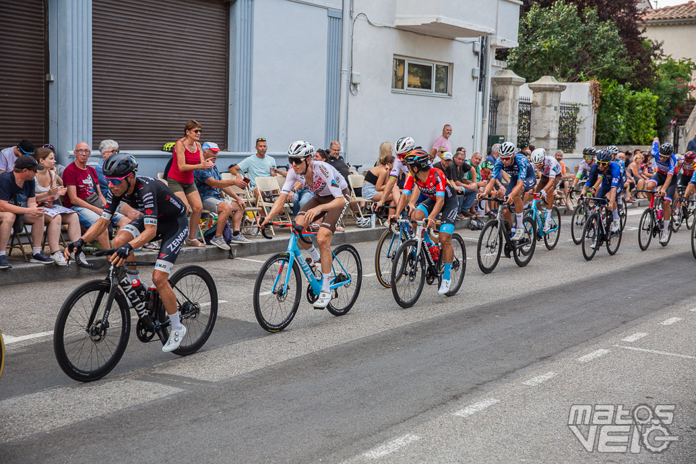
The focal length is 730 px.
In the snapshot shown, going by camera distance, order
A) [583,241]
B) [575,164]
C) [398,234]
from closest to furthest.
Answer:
1. [398,234]
2. [583,241]
3. [575,164]

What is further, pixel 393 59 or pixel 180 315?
pixel 393 59

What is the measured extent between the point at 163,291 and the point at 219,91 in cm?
984

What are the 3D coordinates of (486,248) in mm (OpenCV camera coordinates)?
(2141, 249, 11297)

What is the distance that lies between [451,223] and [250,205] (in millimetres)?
5613

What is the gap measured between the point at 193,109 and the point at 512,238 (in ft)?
23.4

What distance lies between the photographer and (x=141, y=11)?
536 inches

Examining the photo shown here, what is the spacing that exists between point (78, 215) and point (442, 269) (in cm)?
520

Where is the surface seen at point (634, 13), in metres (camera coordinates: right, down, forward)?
(13.29, -10.17, 34.00)

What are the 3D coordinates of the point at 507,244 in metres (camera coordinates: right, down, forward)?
(2.50, 0.20, 11.53)

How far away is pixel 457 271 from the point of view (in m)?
9.62

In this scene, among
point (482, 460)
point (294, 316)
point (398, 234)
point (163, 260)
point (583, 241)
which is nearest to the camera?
point (482, 460)

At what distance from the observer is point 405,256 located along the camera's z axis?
860cm

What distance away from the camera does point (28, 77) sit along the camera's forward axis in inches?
483

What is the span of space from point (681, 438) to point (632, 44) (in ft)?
107

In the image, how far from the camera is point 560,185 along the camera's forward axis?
21.1 meters

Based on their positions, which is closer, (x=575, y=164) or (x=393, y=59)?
(x=393, y=59)

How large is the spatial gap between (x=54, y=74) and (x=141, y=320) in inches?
304

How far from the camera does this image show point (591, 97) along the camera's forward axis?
28469 mm

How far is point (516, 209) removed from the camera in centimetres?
1158

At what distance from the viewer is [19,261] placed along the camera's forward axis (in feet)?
32.6

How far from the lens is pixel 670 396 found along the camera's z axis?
577 cm

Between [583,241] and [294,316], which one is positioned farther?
[583,241]
